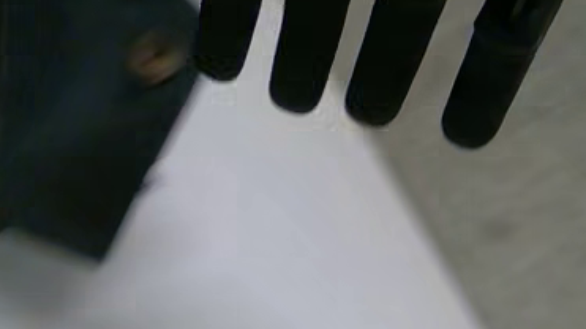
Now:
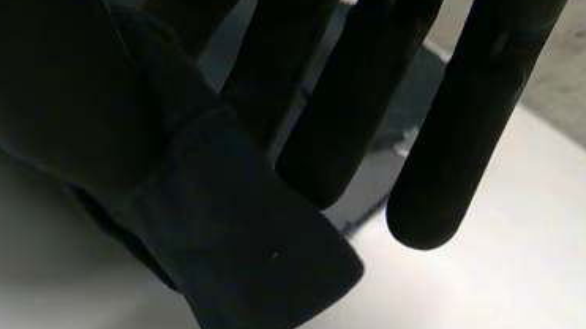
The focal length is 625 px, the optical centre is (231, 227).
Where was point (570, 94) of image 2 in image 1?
[480, 271]
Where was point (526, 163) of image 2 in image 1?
[407, 318]
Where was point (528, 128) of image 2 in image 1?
[429, 287]
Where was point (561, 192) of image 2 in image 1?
out of view
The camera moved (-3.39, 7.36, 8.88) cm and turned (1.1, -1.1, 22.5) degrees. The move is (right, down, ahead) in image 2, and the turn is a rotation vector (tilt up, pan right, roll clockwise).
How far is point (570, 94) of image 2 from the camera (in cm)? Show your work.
In image 1: (480, 271)
Lens distortion: small
With the camera's turn undone = (480, 271) rotated by (-1.1, 1.1, -22.5) degrees = (494, 181)
Disparity in y = 181 - 94 = 87 px
Pixels from centre = 181 - 227 = -46 px
Depth = (focal length * move down - pixels from centre * move ahead) / disparity = (625 * 7.36 - (-46) * 8.88) / 87 = (4600 - (-408.48)) / 87 = 5008.48 / 87 = 57.6 cm
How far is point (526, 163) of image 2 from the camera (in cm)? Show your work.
In image 1: (407, 318)
Lens distortion: small
With the camera's turn undone = (407, 318) rotated by (-1.1, 1.1, -22.5) degrees = (444, 253)
Disparity in y = 253 - 163 = 90 px
Pixels from centre = 253 - 227 = 26 px
Depth = (focal length * move down - pixels from centre * move ahead) / disparity = (625 * 7.36 - 26 * 8.88) / 90 = (4600 - 230.88) / 90 = 4369.12 / 90 = 48.5 cm
